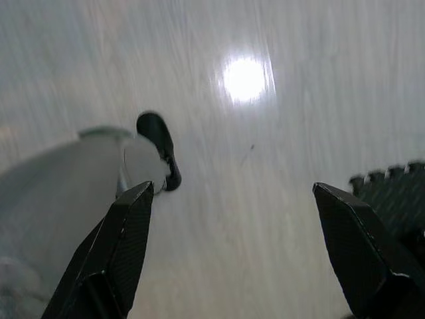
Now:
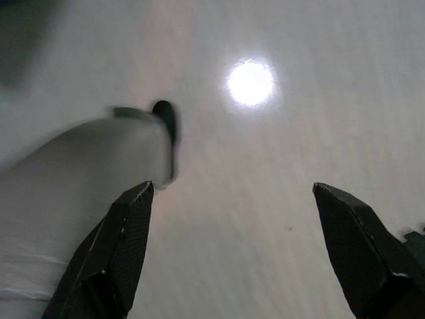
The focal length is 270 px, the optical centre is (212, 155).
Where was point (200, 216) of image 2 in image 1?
[151, 90]
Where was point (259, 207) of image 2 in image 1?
[210, 88]
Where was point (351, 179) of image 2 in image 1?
[299, 70]
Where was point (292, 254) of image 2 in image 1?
[238, 140]
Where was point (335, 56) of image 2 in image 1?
out of view
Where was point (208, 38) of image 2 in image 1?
out of view
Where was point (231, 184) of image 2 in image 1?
[184, 60]
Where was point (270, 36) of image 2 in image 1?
out of view
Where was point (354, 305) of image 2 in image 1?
on the gripper
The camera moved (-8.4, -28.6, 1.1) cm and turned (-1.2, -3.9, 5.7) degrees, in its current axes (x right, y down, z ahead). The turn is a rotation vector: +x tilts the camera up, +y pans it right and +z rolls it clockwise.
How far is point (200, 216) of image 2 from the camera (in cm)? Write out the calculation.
In image 1: (151, 90)
Lens distortion: small
With the camera's turn undone = (151, 90) rotated by (1.2, 3.9, -5.7) degrees = (163, 90)
Shift in y = 90 - 216 = -126 px
Pixels from centre = 90 - 155 = -65 px
Depth = (focal length * move down - pixels from centre * move ahead) / shift = (270 * (-28.6) - (-65) * 1.1) / (-126) = (-7722 - (-71.5)) / (-126) = -7650.5 / (-126) = 60.7 cm
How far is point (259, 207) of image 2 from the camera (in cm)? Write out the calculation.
In image 1: (210, 88)
Lens distortion: small
With the camera's turn undone = (210, 88) rotated by (1.2, 3.9, -5.7) degrees = (221, 82)
Shift in y = 82 - 207 = -125 px
Pixels from centre = 82 - 155 = -73 px
Depth = (focal length * move down - pixels from centre * move ahead) / shift = (270 * (-28.6) - (-73) * 1.1) / (-125) = (-7722 - (-80.3)) / (-125) = -7641.7 / (-125) = 61.1 cm
